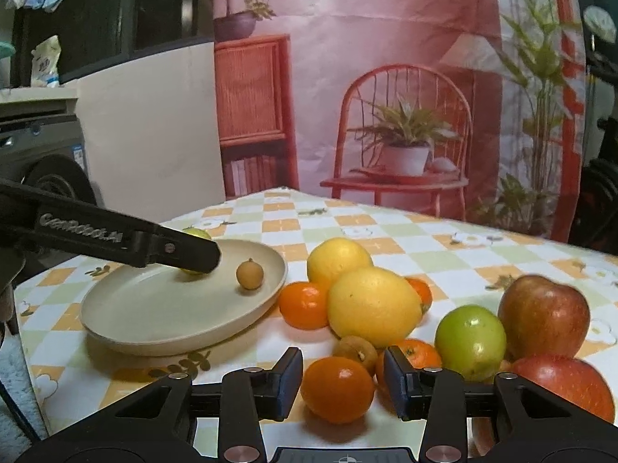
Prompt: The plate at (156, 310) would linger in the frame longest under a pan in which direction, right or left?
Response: Left

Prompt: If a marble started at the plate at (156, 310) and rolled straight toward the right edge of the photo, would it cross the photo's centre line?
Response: Yes

